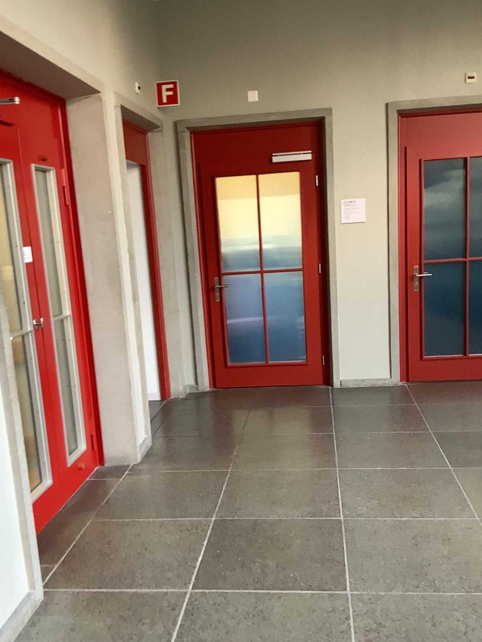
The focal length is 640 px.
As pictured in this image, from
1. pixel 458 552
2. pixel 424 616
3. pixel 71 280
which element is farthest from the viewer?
pixel 71 280

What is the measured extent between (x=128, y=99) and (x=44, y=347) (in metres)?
2.08

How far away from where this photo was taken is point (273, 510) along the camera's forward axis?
3488mm

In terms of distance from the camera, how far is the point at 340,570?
285cm

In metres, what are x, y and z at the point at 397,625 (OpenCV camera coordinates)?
(0.61, 1.18, 2.44)

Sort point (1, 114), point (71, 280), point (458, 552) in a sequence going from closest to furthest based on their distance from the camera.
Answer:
1. point (458, 552)
2. point (1, 114)
3. point (71, 280)

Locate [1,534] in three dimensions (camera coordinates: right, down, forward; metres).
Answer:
(-0.95, 0.85, 2.53)

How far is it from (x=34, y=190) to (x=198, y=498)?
196cm

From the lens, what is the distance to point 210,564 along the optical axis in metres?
2.96

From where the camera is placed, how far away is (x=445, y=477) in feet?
12.3

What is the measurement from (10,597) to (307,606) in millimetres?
1210

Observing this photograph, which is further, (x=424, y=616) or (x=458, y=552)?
(x=458, y=552)

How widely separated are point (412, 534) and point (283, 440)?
157 cm

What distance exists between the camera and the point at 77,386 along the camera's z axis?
4.08 m

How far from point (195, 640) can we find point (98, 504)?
143 centimetres

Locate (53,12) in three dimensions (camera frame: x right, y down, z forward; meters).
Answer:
(-0.96, -1.59, 3.36)

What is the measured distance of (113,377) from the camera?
13.8 ft

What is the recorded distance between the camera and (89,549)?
10.4 ft

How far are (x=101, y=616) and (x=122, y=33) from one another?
381 centimetres

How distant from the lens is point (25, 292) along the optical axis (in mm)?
3438

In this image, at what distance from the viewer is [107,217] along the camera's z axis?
4.14m

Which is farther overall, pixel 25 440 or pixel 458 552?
pixel 25 440
